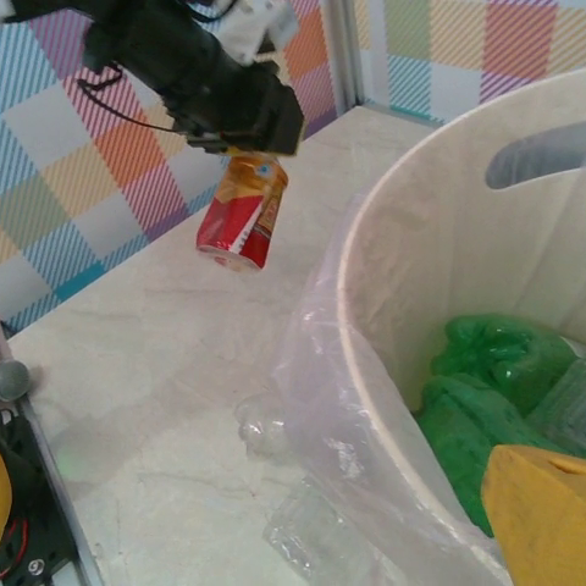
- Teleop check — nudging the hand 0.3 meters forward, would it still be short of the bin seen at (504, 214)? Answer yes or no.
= no
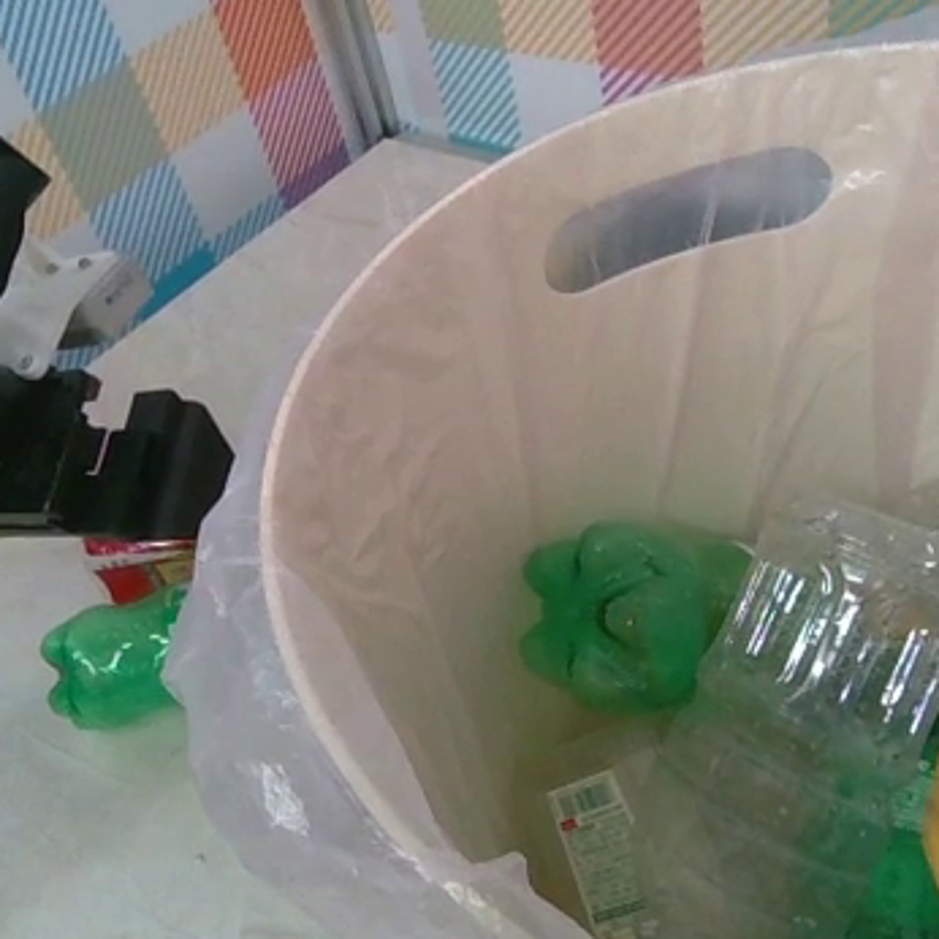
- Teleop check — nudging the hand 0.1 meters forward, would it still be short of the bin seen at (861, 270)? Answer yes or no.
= yes
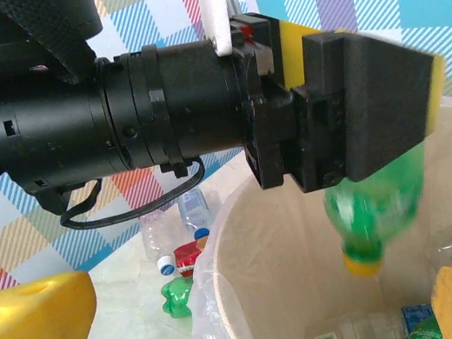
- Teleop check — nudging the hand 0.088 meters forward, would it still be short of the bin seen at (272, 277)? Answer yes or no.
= yes
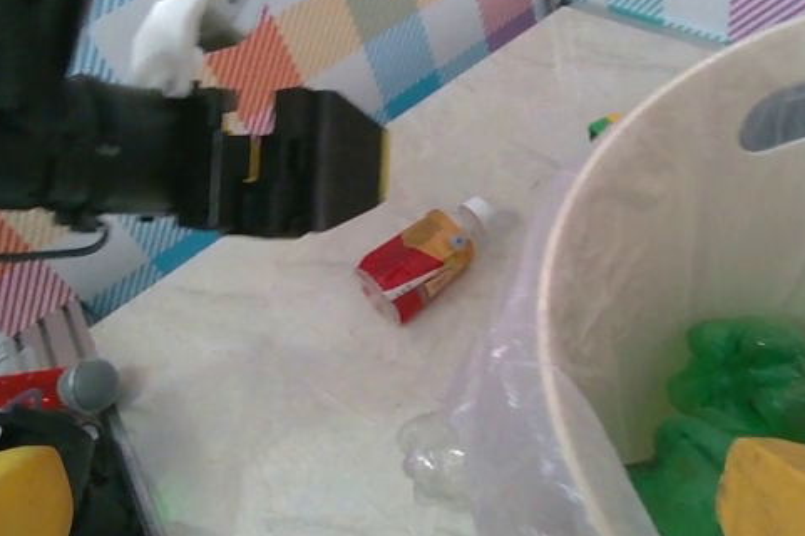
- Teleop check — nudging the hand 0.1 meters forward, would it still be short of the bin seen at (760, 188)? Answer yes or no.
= yes
